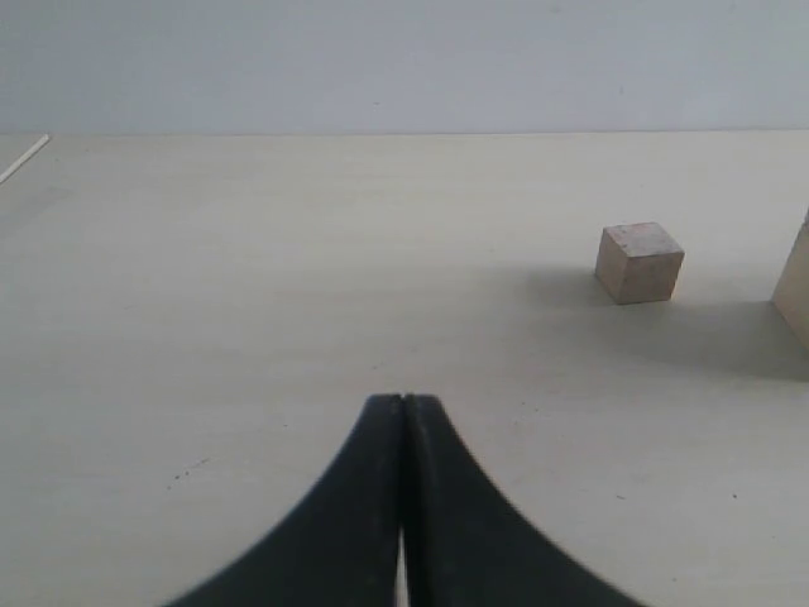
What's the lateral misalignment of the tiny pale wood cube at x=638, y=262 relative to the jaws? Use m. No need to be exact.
Right 0.15 metres
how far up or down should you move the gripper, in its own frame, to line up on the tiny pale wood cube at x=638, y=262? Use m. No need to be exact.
Down 0.06 metres
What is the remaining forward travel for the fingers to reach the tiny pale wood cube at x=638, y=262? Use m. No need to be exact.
About 0.29 metres
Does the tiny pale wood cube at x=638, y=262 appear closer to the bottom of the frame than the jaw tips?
No
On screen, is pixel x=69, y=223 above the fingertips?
Yes
